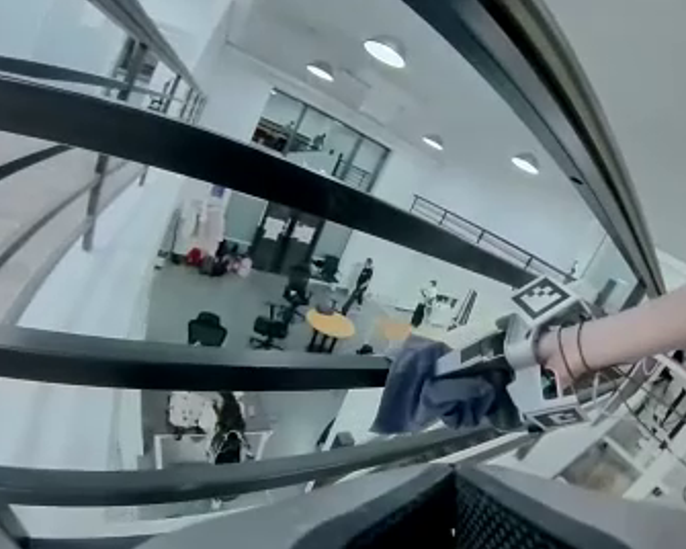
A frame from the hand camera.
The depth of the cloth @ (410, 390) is 38 cm.
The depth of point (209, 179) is 22 cm.
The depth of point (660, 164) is 271 cm.
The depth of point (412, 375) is 38 cm.
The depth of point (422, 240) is 31 cm.
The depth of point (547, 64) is 24 cm.
